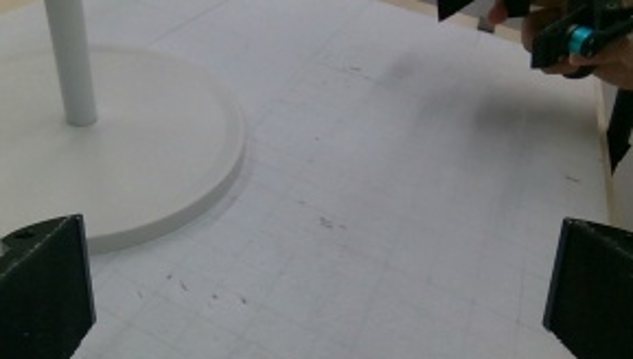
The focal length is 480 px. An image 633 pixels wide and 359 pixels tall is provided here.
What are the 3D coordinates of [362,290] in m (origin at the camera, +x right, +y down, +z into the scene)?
(0.023, 0.057, 0.246)

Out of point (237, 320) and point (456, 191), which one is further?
point (456, 191)

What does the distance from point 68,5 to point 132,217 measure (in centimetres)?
11.7

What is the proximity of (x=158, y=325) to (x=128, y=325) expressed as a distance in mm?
13

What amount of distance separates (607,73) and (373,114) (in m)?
0.174

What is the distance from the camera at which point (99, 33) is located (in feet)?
1.326

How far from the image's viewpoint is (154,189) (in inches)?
10.09

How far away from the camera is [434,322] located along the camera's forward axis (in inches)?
9.42

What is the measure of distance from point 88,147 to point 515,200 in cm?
27.7

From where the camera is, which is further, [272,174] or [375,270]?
[272,174]

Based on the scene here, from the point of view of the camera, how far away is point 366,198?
30.4cm

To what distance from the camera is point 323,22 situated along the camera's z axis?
50.6 cm

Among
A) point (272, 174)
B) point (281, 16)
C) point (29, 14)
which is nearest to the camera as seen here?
point (272, 174)

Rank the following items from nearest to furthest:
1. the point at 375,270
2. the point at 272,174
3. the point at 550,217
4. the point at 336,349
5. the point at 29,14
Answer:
the point at 336,349 < the point at 375,270 < the point at 272,174 < the point at 550,217 < the point at 29,14

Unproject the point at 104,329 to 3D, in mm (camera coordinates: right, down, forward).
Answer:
(-94, 66, 198)

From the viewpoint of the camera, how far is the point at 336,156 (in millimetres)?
332

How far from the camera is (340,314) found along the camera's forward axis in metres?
0.231

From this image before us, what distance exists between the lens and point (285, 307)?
8.95 inches

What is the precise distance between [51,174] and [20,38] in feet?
0.643

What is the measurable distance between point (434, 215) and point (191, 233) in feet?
0.491

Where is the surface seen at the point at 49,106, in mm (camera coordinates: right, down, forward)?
(-172, -47, 294)

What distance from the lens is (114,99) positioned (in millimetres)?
313

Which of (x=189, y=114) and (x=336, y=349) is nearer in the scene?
(x=336, y=349)
